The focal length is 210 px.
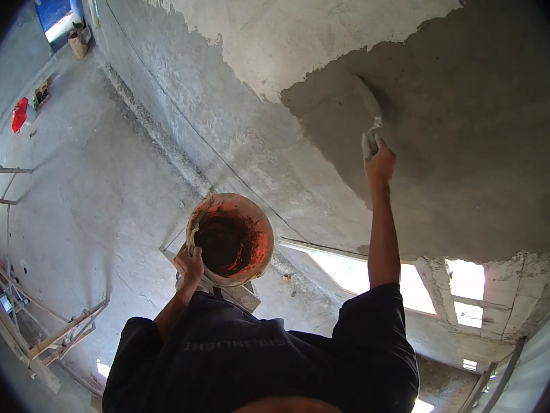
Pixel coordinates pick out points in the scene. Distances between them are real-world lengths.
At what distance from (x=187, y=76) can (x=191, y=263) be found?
3.312 ft

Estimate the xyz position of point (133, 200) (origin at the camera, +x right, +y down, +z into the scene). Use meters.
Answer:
(-1.666, -0.066, 2.081)

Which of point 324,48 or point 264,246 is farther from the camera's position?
point 264,246

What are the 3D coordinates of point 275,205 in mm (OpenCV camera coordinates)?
(5, -10, 1493)

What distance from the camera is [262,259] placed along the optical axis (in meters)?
0.690

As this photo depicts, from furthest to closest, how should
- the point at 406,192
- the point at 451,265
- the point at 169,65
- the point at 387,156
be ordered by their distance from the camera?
the point at 169,65 → the point at 451,265 → the point at 406,192 → the point at 387,156

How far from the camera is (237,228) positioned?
779mm

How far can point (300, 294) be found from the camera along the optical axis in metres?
2.974

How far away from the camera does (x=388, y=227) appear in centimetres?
40.7

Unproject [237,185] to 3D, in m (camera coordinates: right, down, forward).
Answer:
(-0.314, -0.177, 1.760)

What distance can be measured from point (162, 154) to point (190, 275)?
229.6 cm

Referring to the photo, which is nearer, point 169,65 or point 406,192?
point 406,192

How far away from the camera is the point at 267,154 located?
3.500 feet

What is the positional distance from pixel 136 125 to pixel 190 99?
5.043ft

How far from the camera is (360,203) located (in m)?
0.850

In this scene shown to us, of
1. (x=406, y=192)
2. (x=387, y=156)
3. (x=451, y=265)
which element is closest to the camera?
(x=387, y=156)

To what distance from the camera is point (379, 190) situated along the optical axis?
1.388 feet

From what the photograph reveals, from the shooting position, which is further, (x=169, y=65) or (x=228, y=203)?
(x=169, y=65)

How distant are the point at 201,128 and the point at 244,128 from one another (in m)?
0.524

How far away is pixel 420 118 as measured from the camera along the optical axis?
0.379 metres

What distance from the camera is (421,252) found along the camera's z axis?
2.466 feet

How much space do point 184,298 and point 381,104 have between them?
69.2 cm

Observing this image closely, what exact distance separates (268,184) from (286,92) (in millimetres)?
731
